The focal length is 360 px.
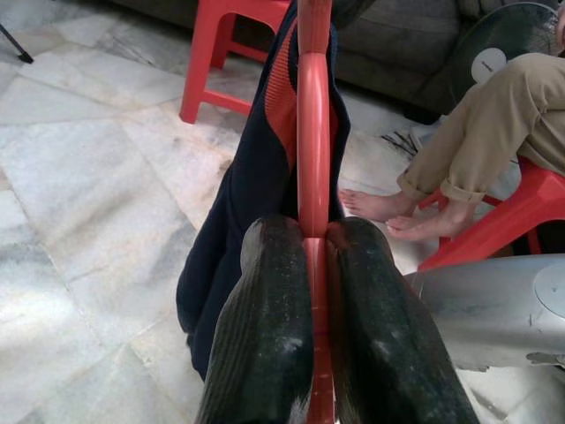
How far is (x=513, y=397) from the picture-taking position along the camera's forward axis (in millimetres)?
986

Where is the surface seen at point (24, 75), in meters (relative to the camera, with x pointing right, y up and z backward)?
(-0.787, 0.402, -1.057)

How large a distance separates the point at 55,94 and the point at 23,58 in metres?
0.164

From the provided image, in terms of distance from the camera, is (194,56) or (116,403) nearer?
(116,403)

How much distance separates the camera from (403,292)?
0.063 metres

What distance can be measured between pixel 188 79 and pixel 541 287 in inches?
40.31

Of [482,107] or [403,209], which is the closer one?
[482,107]

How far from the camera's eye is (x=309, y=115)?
9.5cm

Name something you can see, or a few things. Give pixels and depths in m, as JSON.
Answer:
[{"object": "red bar", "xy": [312, 132], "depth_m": 0.094}]

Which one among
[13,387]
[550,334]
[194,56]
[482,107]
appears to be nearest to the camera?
[550,334]

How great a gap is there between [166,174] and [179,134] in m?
0.166

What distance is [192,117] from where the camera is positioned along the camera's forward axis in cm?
114.1

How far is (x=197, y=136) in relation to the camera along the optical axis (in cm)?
111.4

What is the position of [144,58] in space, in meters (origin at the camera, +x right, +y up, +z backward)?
(-0.505, 0.537, -1.254)

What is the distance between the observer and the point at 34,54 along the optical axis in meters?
1.118

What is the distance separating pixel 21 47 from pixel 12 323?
0.909m

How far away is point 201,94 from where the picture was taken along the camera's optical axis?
108.5cm

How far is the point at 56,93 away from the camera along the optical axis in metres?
1.053
